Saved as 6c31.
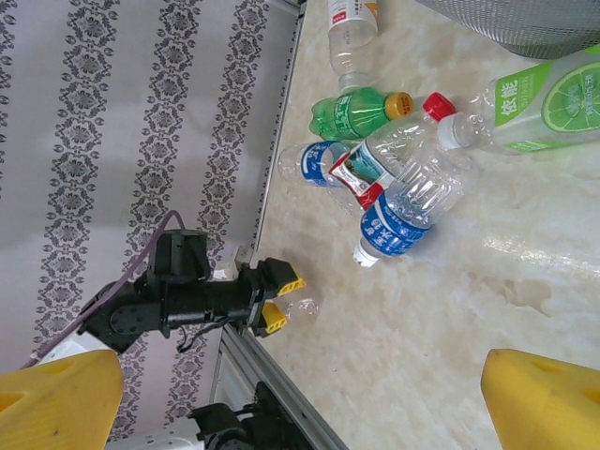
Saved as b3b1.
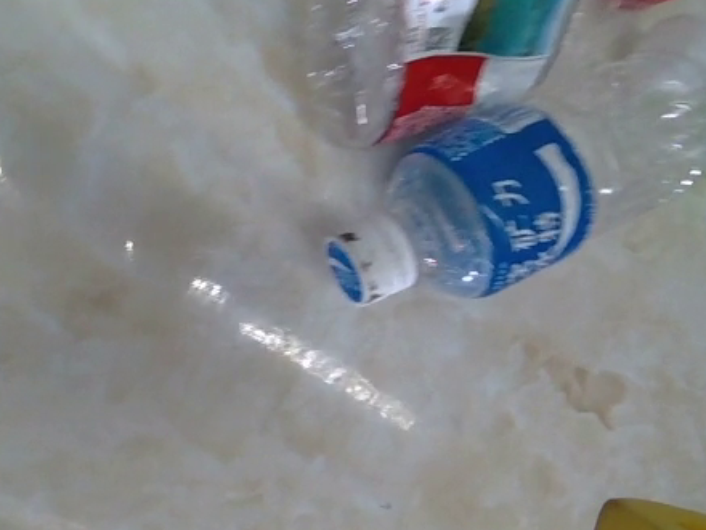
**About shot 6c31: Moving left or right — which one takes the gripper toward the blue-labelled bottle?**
Right

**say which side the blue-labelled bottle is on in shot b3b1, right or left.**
Right

